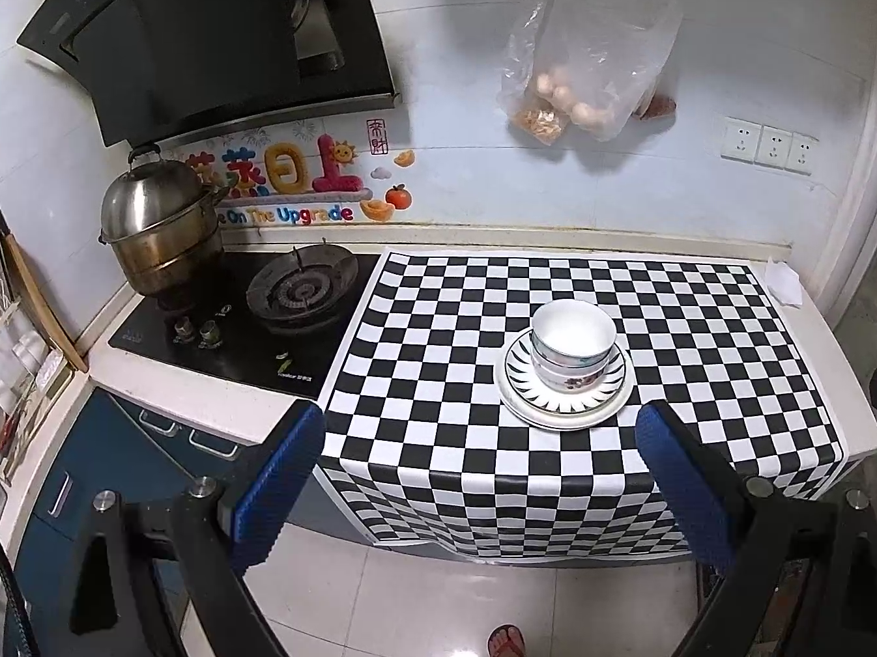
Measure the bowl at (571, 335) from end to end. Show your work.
Physical size ≈ 11.2 cm
Endpoints: (533, 315), (609, 352)
Size in the image = √((609 - 533)² + (352 - 315)²) = 85 px
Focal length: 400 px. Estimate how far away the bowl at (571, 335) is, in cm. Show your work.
Distance = focal length × physical size / size in the image = 400 × 11.2 / 85 = 52.7 cm
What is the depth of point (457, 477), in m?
0.476
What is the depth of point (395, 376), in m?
0.611
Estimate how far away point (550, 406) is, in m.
0.522
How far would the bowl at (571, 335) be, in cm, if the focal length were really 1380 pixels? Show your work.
Distance = focal length × physical size / size in the image = 1380 × 11.2 / 85 = 181.8 cm
